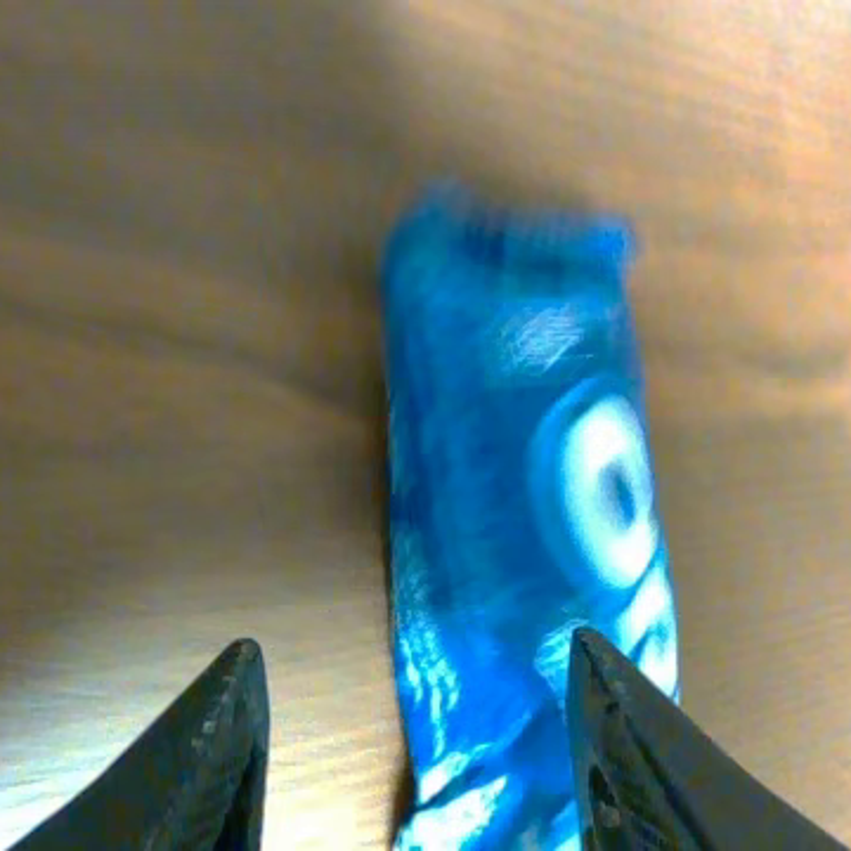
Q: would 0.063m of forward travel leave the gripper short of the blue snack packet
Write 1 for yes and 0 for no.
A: 0
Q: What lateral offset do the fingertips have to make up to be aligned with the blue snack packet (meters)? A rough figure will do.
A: Right: 0.02m.
